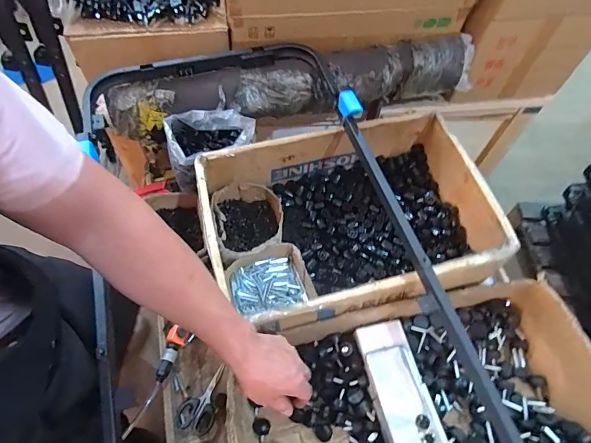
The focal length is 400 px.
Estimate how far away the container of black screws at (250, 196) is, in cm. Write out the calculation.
Endpoints: (229, 184), (229, 265)
Actual size ≈ 16.9 cm
Size in pixels = 265 - 184 = 81 px
Distance = focal length * actual size / size in pixels = 400 * 16.9 / 81 = 83.5 cm
